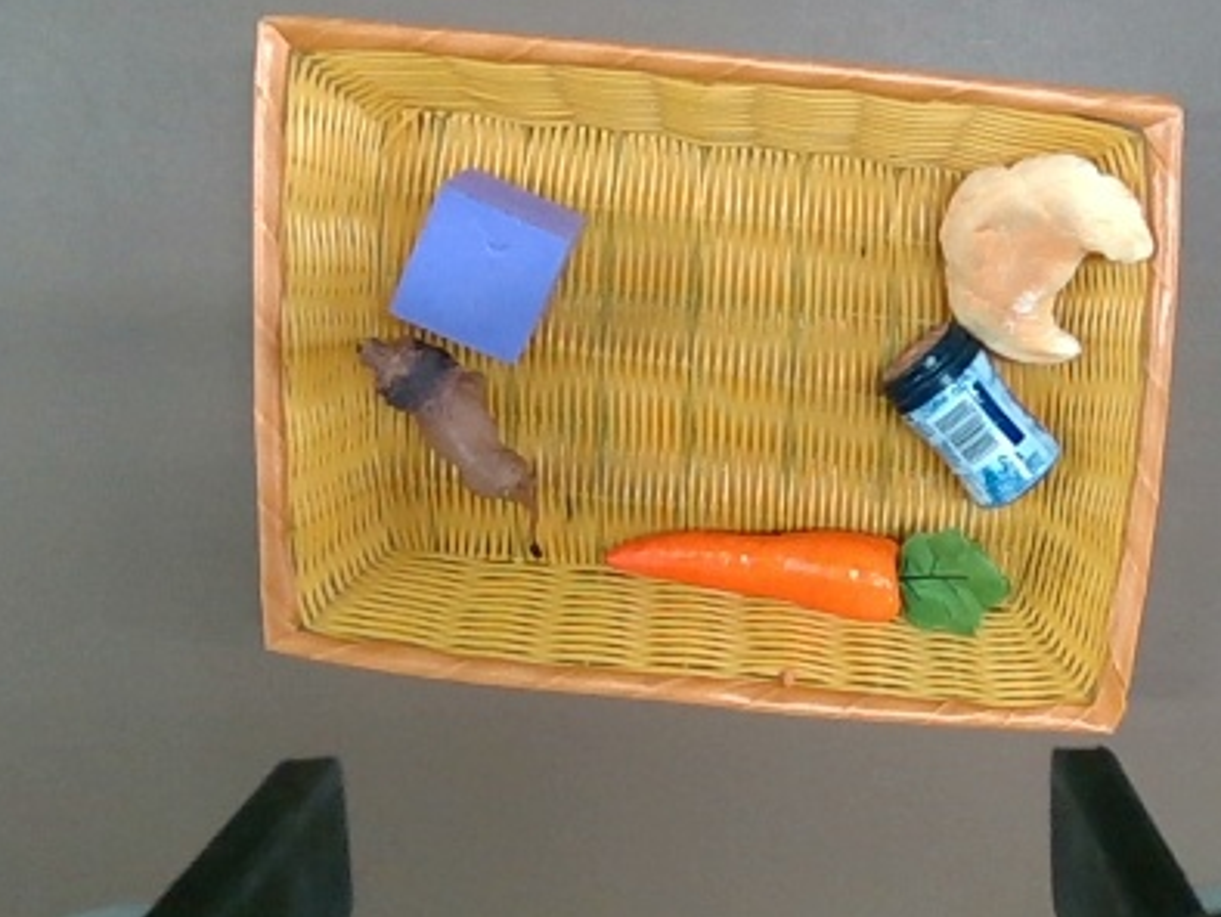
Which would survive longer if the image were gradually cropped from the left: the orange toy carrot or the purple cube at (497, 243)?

The orange toy carrot

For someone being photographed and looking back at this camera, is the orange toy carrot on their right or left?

Left

